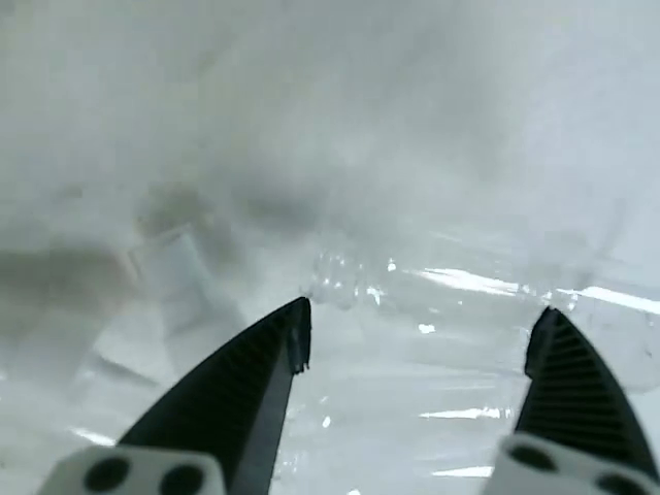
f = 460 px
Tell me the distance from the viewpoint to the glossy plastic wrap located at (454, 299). 16.2 cm
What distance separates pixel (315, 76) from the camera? 13.3 cm
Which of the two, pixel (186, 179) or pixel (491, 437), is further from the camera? pixel (491, 437)
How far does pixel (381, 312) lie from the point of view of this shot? 15.8 cm
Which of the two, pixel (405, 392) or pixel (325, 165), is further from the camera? pixel (405, 392)
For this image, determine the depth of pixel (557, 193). 16.2 cm
